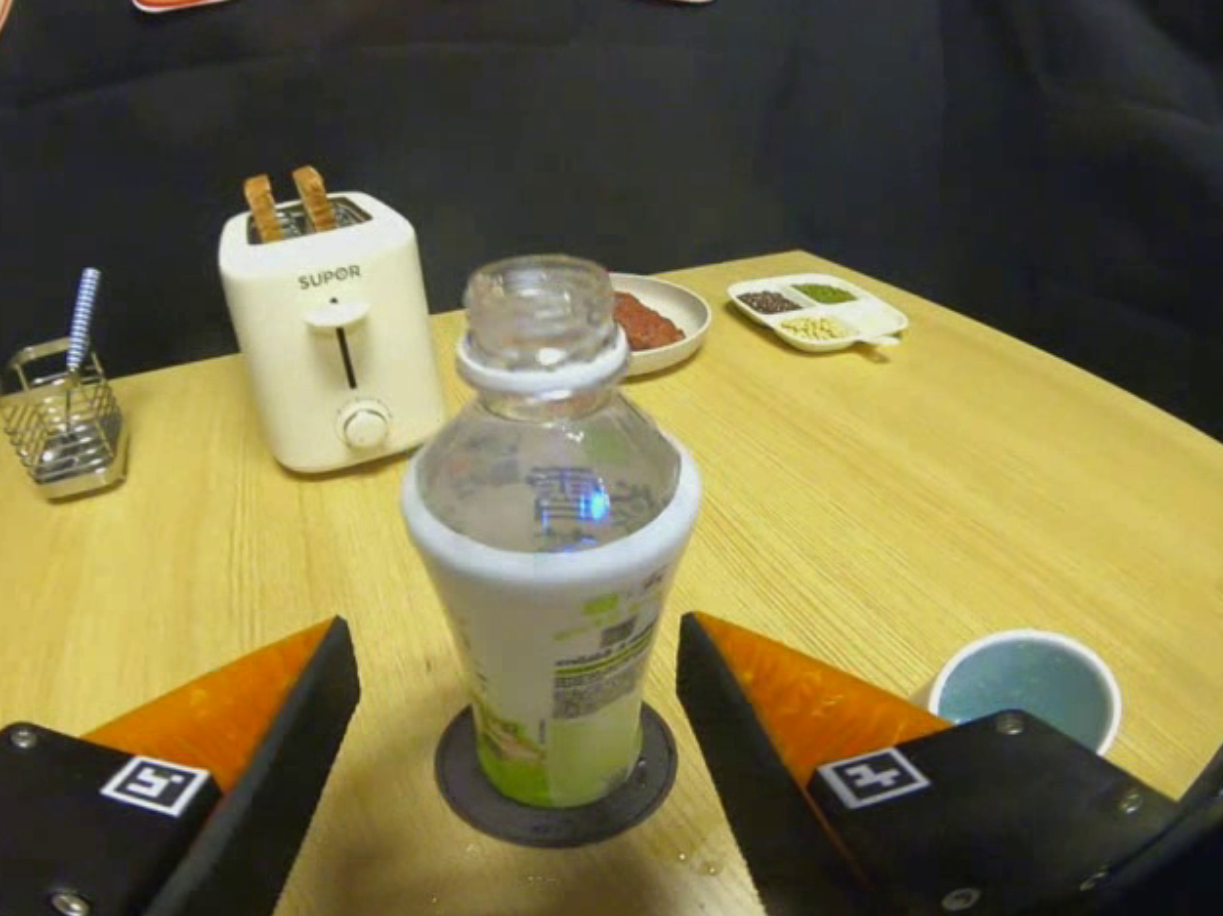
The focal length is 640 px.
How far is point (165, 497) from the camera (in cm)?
38.4
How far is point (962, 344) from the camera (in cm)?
56.9
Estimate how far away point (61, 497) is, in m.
0.37
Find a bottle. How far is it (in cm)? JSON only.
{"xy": [551, 561], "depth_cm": 11.0}
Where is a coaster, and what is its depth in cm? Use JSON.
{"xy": [561, 825], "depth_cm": 18.9}
